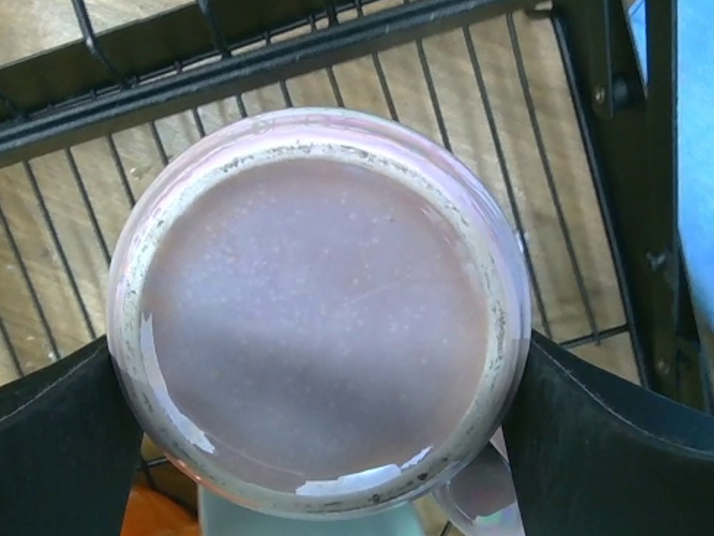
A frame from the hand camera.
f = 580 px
<question>Between the point at (x=236, y=107) and the point at (x=321, y=397), what's closest to the camera?</question>
<answer>point at (x=321, y=397)</answer>
<question>Distance of the point at (x=264, y=382) from the lens, in centimeters? Just the number.</question>
<answer>10.8</answer>
<question>Where along the depth axis is the point at (x=401, y=104), counting from the camera, in centimeters? Just the number.</question>
<answer>23.7</answer>
<question>Figure out the depth difference between the point at (x=122, y=169) and the closer point at (x=686, y=507)
Report lengths in centimeters. Just the number.</question>
<answer>17.9</answer>
<question>Distance of the point at (x=356, y=292) from the lens, in centimeters? Just the number.</question>
<answer>10.3</answer>
